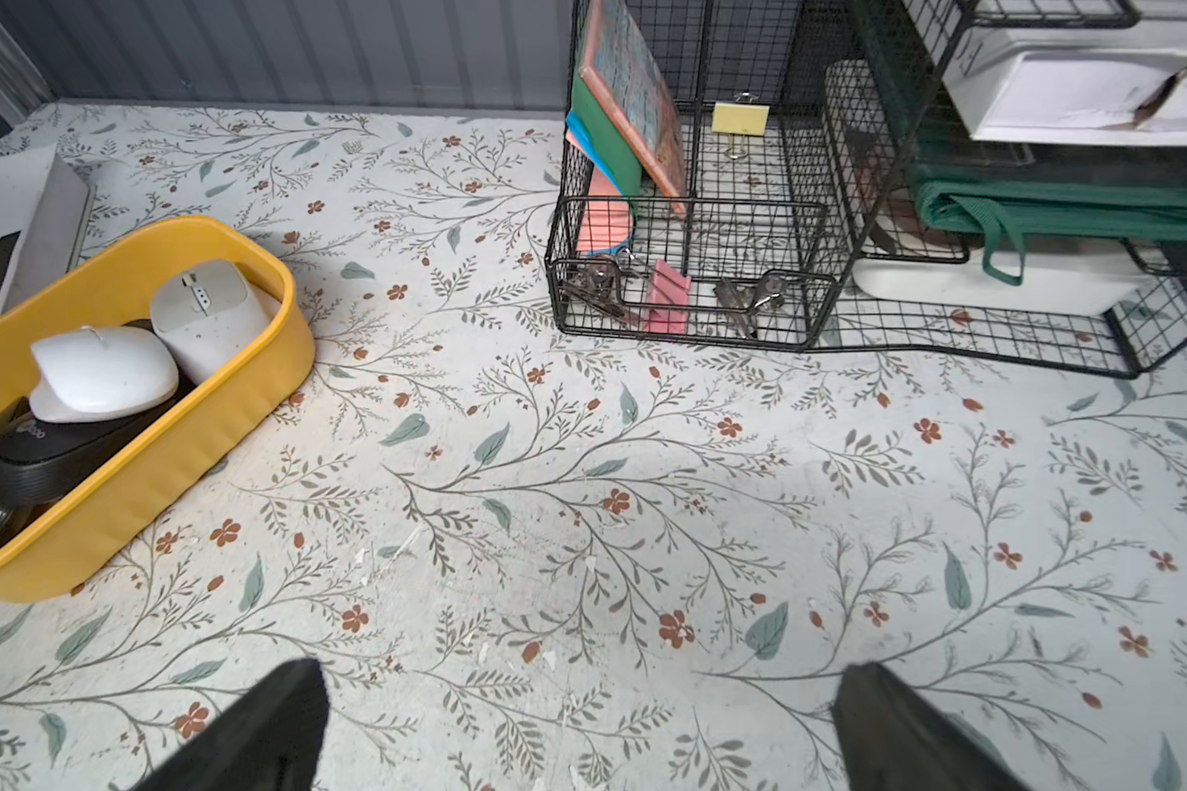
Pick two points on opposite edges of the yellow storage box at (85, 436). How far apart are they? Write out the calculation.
Actual size ~ 16.2 cm
Endpoints: (6, 314), (143, 526)
Size in pixels = sqrt((143 - 6)**2 + (526 - 314)**2) = 252 px
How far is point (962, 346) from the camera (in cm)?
39.7
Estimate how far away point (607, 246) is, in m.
0.45
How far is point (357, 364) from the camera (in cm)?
41.3
